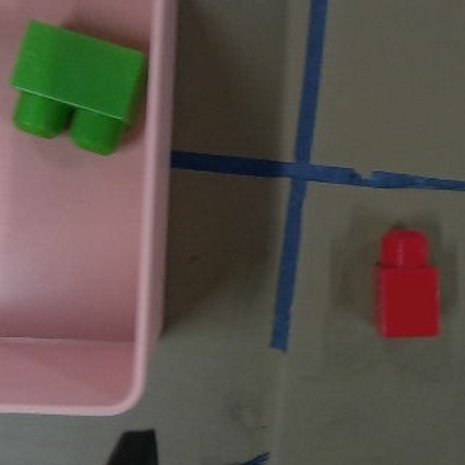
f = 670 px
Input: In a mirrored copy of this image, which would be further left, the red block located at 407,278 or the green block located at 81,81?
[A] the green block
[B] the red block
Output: [B]
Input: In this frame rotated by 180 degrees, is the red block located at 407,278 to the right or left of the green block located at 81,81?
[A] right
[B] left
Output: [B]
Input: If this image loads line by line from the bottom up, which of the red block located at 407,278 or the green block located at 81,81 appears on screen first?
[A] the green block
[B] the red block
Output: [B]
